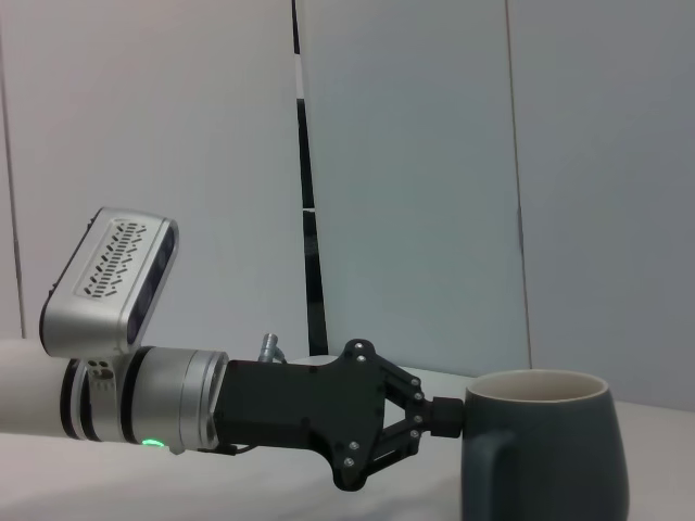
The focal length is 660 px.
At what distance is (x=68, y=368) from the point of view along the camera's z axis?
35.4 cm

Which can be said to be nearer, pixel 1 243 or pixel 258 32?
pixel 1 243

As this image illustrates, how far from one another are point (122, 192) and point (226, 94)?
0.690 feet

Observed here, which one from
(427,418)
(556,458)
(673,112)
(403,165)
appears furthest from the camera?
(403,165)

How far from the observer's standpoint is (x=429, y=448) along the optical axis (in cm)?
55.5

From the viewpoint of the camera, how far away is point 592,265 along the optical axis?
672 millimetres

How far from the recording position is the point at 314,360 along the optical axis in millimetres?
1013

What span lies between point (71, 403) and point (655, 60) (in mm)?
557

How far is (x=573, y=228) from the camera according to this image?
685 millimetres

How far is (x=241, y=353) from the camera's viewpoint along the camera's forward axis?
0.970 m

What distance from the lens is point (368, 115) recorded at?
3.030ft

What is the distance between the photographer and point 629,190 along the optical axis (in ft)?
2.080

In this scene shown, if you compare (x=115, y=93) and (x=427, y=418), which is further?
(x=115, y=93)

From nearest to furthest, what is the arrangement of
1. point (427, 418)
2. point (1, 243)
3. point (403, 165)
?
point (427, 418) < point (1, 243) < point (403, 165)

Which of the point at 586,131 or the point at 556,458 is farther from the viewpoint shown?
the point at 586,131

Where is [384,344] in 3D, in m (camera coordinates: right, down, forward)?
(0.043, 0.119, 0.944)

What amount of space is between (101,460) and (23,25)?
0.506 meters

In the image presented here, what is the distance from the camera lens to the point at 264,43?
98.0 centimetres

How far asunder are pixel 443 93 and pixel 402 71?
0.271ft

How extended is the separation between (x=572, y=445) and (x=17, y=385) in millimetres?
294

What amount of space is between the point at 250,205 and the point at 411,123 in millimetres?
273

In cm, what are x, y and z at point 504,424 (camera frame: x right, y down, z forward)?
(8.0, 8.8, 35.6)

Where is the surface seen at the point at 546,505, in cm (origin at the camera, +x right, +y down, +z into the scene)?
(9.9, 12.6, 34.4)
